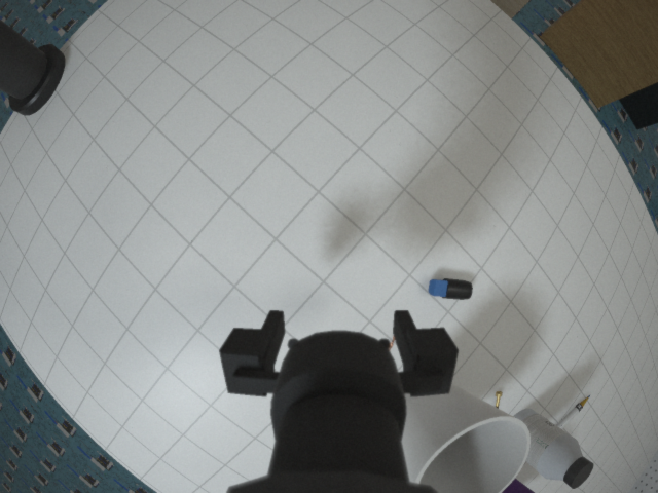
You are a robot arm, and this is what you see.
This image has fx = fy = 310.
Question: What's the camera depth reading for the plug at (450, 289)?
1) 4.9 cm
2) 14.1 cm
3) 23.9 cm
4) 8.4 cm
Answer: 3)

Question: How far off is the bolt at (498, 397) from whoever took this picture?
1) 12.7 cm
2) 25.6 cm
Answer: 2)

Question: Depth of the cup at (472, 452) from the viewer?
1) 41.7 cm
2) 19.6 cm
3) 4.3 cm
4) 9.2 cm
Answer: 2)

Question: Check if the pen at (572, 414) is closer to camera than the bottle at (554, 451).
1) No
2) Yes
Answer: 1)

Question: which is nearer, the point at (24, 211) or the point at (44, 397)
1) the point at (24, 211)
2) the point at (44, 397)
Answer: 1)

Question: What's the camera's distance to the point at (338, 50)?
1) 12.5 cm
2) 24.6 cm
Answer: 2)

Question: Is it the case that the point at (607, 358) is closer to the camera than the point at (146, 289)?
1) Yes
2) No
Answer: 2)

